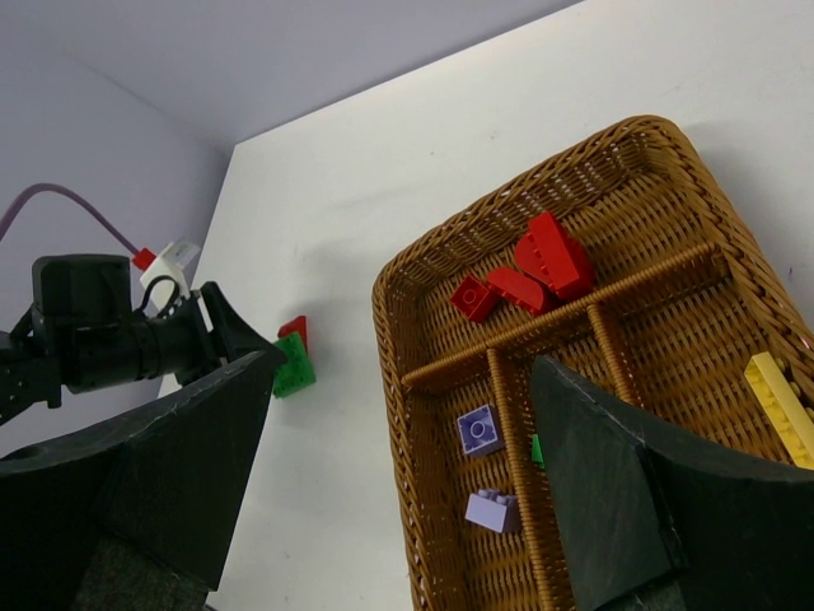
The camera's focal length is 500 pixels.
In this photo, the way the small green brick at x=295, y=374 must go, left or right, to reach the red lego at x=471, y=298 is right.
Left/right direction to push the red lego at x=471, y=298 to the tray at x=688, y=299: right.
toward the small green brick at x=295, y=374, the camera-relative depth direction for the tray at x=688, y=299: farther
